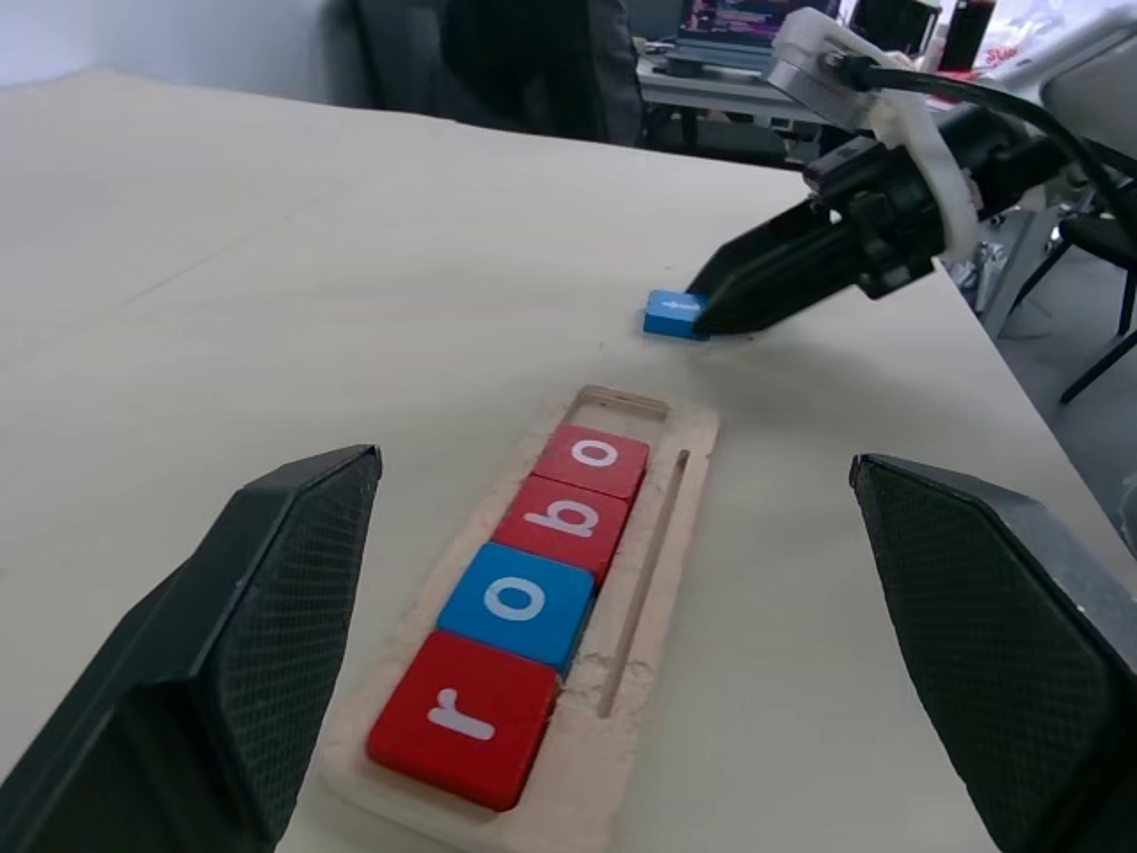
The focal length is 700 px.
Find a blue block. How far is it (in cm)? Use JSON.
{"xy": [675, 315], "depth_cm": 30.6}
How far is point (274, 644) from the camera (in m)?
0.066
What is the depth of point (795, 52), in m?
0.268
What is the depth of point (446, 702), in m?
0.138
